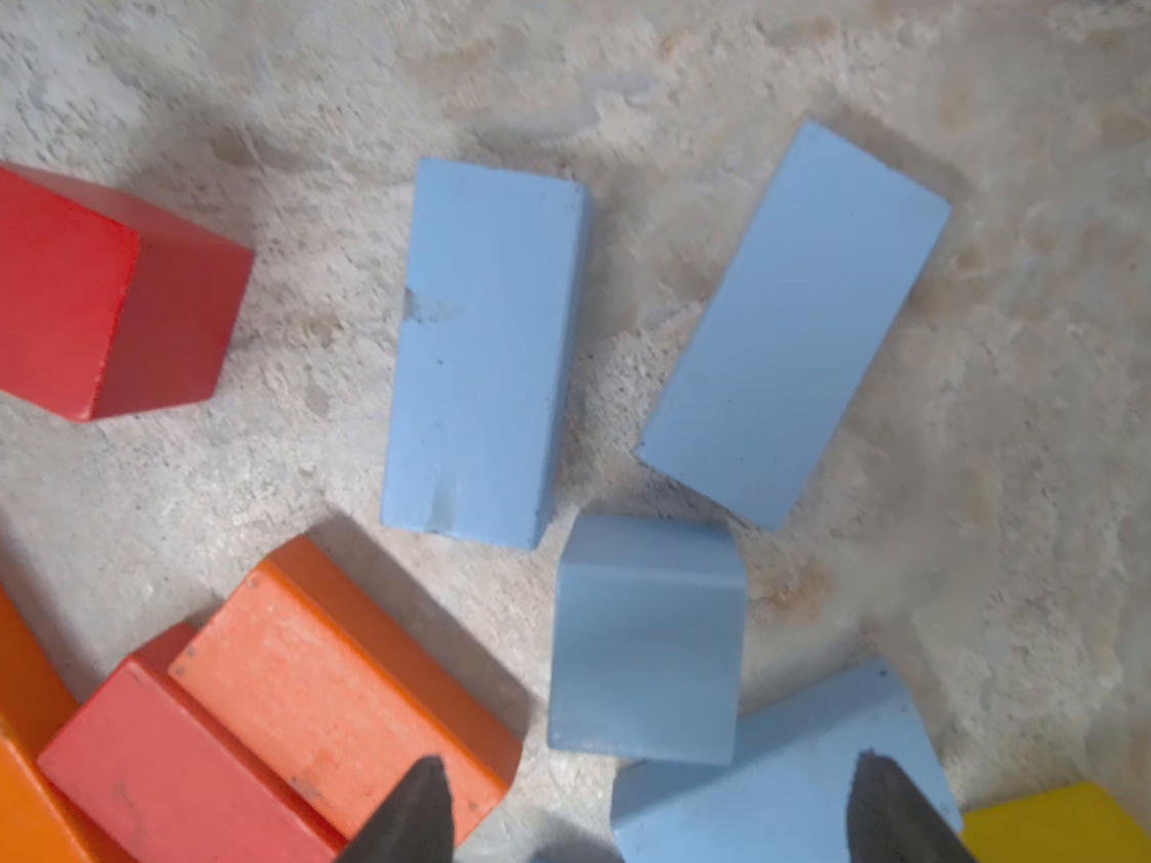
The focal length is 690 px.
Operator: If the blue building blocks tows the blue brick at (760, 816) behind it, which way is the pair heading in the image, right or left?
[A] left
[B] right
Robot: A
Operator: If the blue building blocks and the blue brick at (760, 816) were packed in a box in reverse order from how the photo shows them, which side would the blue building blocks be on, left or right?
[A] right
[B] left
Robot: A
